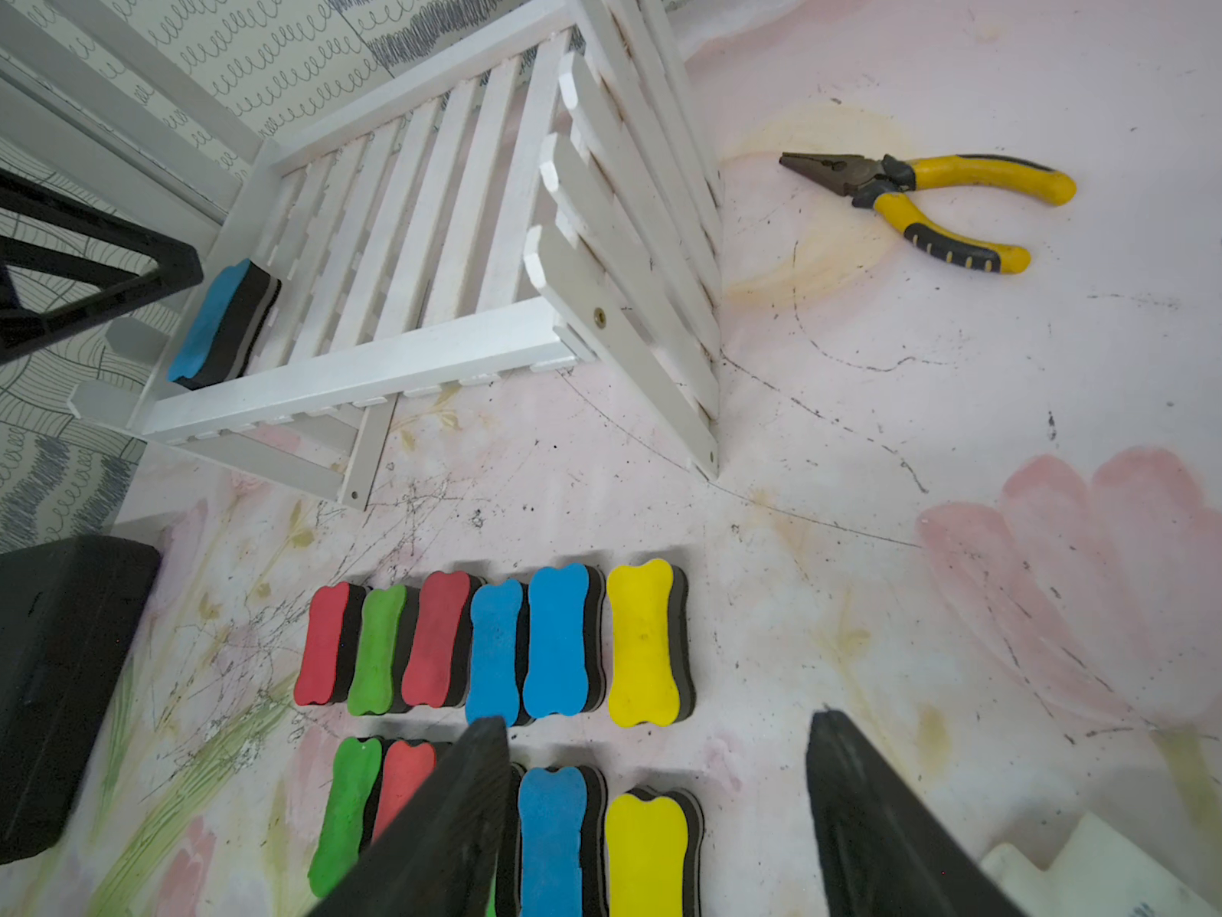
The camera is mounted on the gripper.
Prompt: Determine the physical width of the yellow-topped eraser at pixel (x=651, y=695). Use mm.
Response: ~35 millimetres

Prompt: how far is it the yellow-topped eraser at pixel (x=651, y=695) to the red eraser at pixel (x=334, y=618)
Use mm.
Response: ~238 millimetres

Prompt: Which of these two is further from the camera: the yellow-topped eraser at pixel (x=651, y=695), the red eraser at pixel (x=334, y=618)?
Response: The red eraser

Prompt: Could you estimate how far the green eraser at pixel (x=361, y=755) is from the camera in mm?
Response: ~297 millimetres

